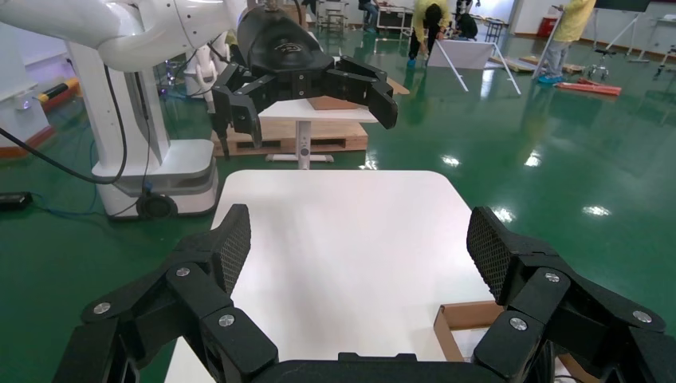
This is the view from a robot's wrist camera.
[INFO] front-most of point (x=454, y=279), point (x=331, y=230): point (x=454, y=279)
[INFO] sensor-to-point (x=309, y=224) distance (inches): 29.7
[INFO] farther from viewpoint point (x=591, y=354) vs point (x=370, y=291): point (x=370, y=291)
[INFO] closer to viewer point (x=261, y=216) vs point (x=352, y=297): point (x=352, y=297)
